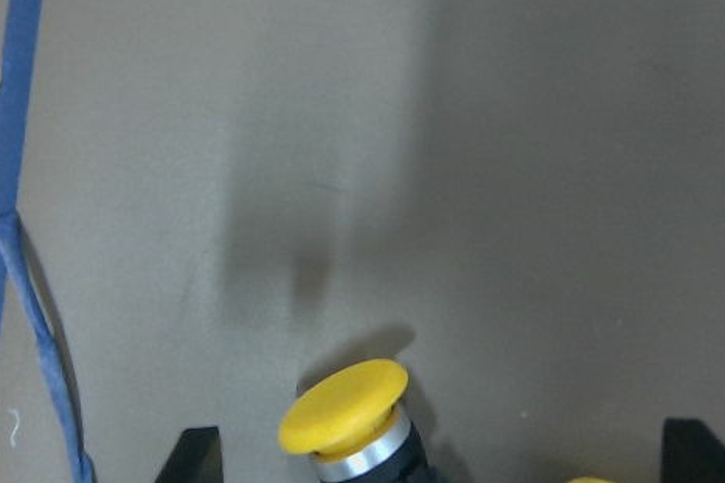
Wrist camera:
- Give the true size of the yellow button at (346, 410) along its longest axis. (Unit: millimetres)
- 38 mm
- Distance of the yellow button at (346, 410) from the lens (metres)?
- 0.185 m
